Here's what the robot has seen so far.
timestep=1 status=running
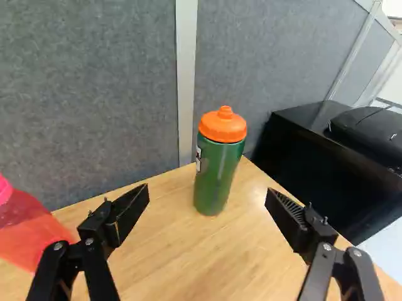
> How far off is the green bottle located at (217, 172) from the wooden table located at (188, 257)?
0.155 meters
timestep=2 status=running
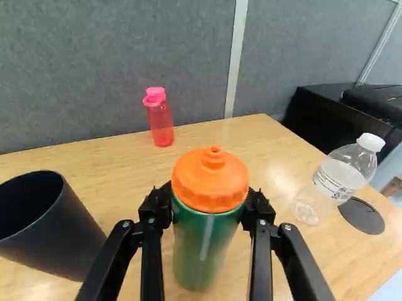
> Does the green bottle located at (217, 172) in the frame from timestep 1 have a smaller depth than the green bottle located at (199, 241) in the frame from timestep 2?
no
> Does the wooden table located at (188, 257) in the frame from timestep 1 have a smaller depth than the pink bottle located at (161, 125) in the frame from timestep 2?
yes
